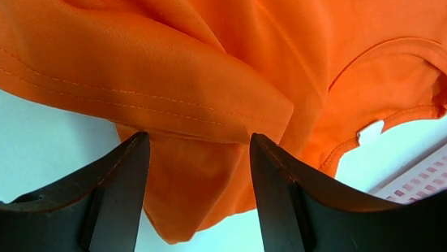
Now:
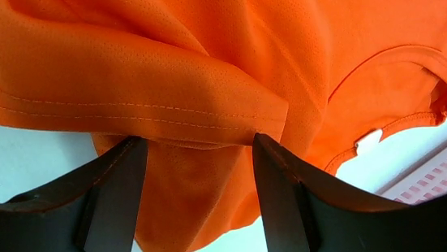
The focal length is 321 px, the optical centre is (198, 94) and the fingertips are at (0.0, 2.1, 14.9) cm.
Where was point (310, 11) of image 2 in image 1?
[311, 0]
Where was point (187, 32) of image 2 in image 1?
[198, 17]
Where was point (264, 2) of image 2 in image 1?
out of view
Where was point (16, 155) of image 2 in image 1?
[32, 127]
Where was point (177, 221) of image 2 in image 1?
[187, 202]
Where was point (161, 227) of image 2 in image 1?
[172, 206]
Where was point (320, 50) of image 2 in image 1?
[321, 39]
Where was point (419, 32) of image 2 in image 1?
[419, 25]
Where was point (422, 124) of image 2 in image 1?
[424, 117]
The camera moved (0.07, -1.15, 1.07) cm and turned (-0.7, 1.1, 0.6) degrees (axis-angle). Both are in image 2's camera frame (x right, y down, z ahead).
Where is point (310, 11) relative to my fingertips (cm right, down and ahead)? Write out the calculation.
Same point in image 1: (311, 0)
Lens distortion: small
With the camera's turn undone = (311, 0) rotated by (0.7, -1.1, -0.6) degrees = (304, -5)
Disparity in y = -5 - 11 = -16 px
Pixels from centre = -5 - 94 = -99 px
Depth = (focal length * move down - pixels from centre * move ahead) / disparity = (321 * (-1.15) - (-99) * 1.07) / (-16) = (-369.15 - (-105.93)) / (-16) = -263.22 / (-16) = 16.5 cm
Right of the camera = (x - centre x) * depth / focal length = (310 - 198) * 16.5 / 321 = 5.8 cm
Down from the camera = (y - centre y) * depth / focal length = (11 - 94) * 16.5 / 321 = -4.3 cm
From the fingertips = (right, down, depth) - fingertips = (5.8, -4.3, 16.5) - (0.0, 2.1, 14.9) = (5.8, -6.4, 1.6) cm
If I closed now, would that point be between the fingertips? no
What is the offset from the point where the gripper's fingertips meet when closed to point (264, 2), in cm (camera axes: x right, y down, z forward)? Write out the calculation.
Same point in image 1: out of view, so can't triangulate
Depth ~ 15.3 cm
Right of the camera = (x - centre x) * depth / focal length = (264 - 198) * 15.3 / 321 = 3.1 cm
Down from the camera = (y - centre y) * depth / focal length = (2 - 94) * 15.3 / 321 = -4.4 cm
From the fingertips = (right, down, depth) - fingertips = (3.1, -4.4, 15.3) - (0.0, 2.1, 14.9) = (3.1, -6.5, 0.4) cm
If I closed now, would that point be between the fingertips? no
